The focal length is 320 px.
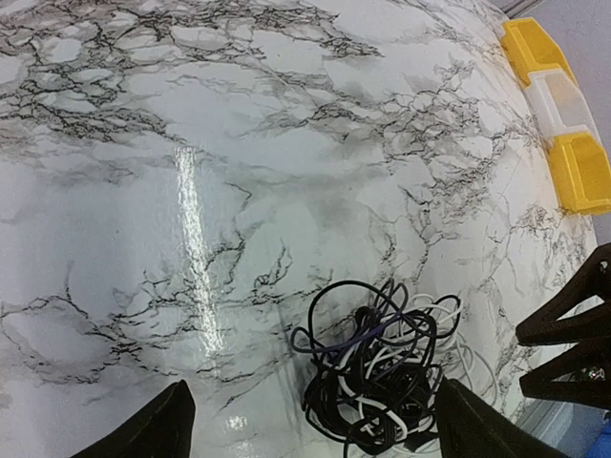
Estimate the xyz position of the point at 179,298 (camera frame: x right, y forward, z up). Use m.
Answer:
(-0.065, 0.147, -0.031)

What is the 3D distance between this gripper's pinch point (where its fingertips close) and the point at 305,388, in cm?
7.9

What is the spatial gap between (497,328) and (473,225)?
0.099m

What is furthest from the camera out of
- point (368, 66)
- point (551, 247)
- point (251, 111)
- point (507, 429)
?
point (551, 247)

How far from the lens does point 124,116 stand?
5.87 inches

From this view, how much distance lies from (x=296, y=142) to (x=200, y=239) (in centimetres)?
8.5

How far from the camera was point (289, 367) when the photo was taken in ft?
0.539

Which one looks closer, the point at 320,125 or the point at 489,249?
the point at 320,125

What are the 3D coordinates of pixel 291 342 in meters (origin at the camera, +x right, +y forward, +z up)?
(-0.011, 0.168, -0.058)

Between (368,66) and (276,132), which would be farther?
(368,66)

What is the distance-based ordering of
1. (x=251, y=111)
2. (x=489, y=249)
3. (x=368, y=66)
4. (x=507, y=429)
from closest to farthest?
(x=507, y=429) → (x=251, y=111) → (x=368, y=66) → (x=489, y=249)

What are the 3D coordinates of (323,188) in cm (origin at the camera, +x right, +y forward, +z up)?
(0.7, 19.8, 2.9)

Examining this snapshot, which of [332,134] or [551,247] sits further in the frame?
[551,247]

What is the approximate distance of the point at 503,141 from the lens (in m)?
0.335

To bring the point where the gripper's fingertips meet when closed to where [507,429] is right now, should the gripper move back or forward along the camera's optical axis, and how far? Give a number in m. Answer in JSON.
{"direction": "back", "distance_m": 0.035}

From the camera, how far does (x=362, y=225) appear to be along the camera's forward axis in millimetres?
206

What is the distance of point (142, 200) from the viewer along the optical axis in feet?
0.483

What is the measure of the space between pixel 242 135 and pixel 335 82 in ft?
0.301

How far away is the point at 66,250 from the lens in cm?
12.4

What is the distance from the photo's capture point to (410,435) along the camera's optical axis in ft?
0.448

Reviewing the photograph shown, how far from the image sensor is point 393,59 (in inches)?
10.45

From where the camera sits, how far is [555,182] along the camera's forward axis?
40.5cm

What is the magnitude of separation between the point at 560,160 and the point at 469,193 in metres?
0.276

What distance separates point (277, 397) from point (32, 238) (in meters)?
0.151

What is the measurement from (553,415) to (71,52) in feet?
1.995

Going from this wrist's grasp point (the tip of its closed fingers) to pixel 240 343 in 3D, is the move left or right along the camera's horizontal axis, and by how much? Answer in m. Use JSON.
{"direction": "left", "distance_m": 0.037}

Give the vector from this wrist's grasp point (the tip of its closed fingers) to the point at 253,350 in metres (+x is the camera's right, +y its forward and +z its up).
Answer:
(-0.031, 0.065, -0.007)
